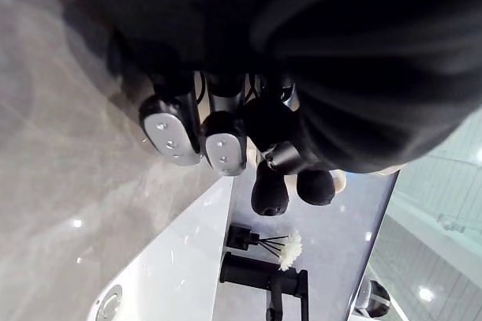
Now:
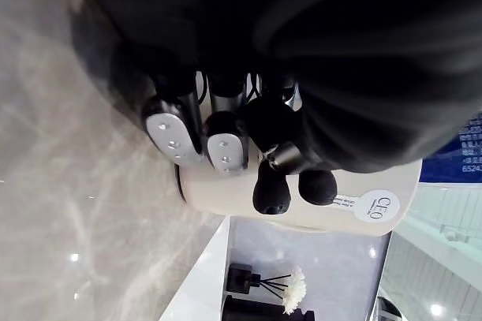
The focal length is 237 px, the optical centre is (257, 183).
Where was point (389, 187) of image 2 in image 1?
hidden
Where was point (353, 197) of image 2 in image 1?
hidden
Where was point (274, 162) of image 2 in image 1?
on the gripper
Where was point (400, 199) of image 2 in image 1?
hidden
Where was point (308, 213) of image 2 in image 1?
hidden
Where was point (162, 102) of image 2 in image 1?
on the gripper
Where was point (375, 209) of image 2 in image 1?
hidden
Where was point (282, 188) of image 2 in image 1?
on the gripper
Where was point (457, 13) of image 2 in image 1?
on the gripper
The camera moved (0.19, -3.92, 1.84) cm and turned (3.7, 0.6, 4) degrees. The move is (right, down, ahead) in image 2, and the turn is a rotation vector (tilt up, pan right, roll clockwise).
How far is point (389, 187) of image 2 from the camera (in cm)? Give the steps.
Match in image 1: hidden, so can't triangulate
Estimated depth ≈ 14.2 cm
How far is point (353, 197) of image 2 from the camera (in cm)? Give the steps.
Match in image 1: hidden, so can't triangulate
Estimated depth ≈ 14.5 cm
